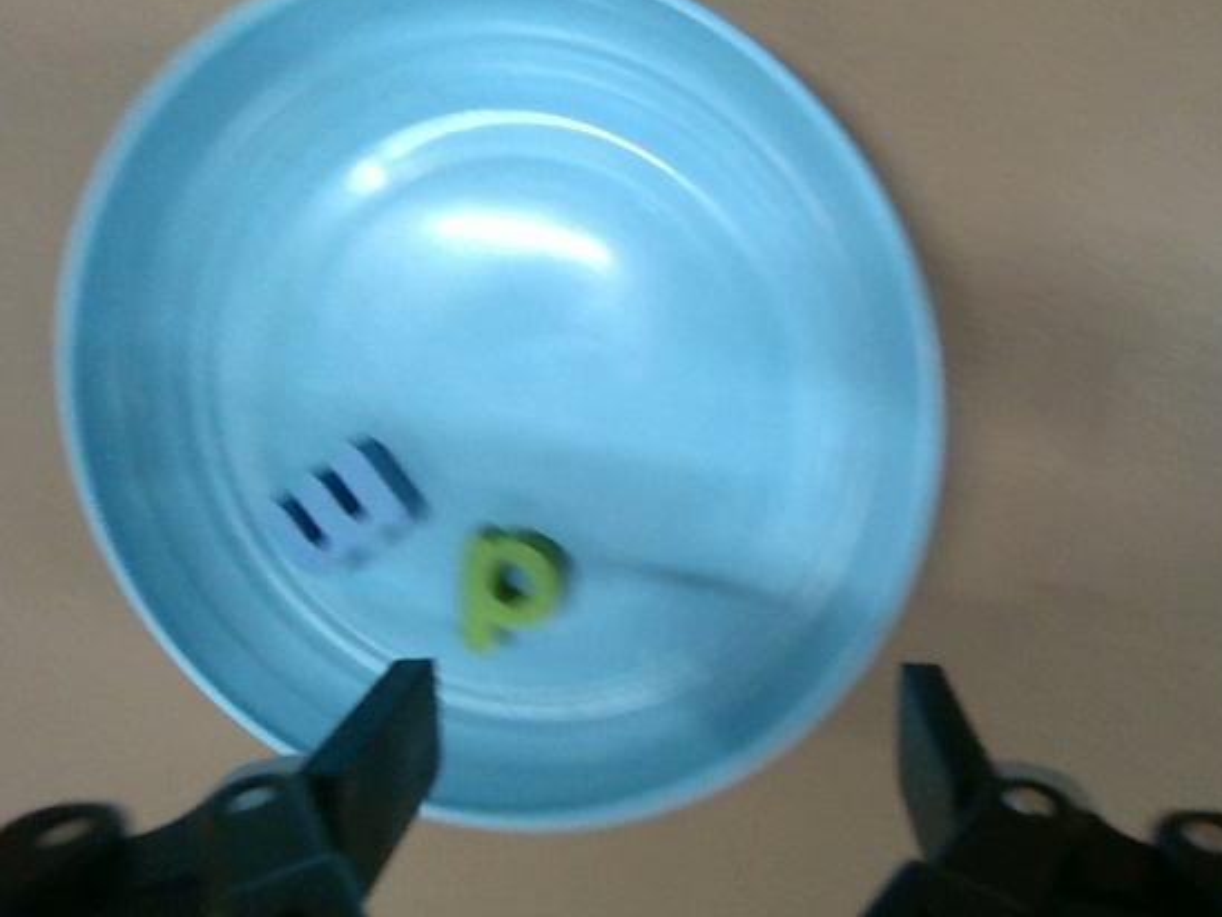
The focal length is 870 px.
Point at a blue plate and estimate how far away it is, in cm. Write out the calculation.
Pixel: (482, 208)
Endpoints: (85, 201), (917, 559)
Size in the image = sqrt((917 - 85)^2 + (559 - 201)^2) = 906 px
Actual size: about 19.8 cm
Depth = focal length * actual size / size in the image = 870 * 19.8 / 906 = 19.0 cm
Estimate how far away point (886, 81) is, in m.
0.195
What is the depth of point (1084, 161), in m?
0.194
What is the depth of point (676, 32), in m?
0.176
